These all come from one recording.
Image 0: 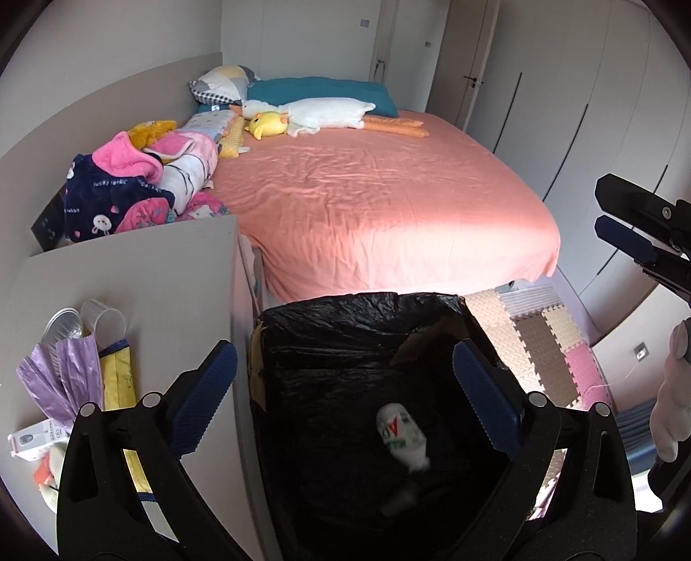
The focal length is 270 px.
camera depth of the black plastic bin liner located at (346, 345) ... 432 mm
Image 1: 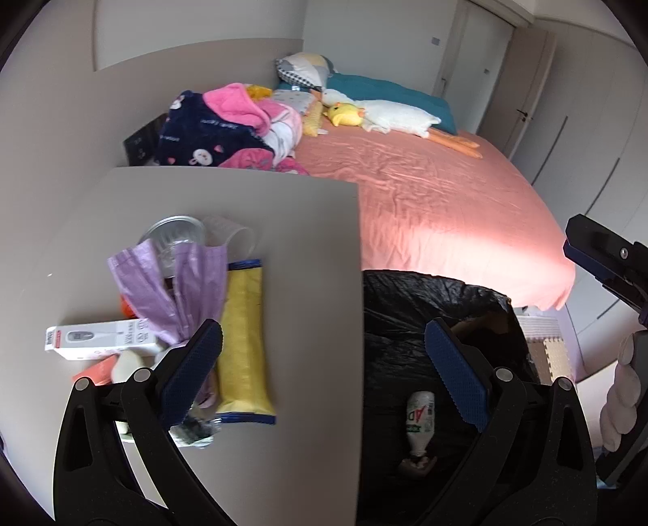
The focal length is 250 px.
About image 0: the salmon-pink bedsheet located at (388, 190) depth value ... 963 mm
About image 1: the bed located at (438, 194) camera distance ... 955 mm
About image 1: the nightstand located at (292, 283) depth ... 250 mm
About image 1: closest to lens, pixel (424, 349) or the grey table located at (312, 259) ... The grey table located at (312, 259)
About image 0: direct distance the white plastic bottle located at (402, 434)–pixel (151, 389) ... 359 mm
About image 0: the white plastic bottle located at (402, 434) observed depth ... 366 mm
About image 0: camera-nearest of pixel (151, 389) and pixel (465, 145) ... Pixel (151, 389)
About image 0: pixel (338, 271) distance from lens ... 872 mm
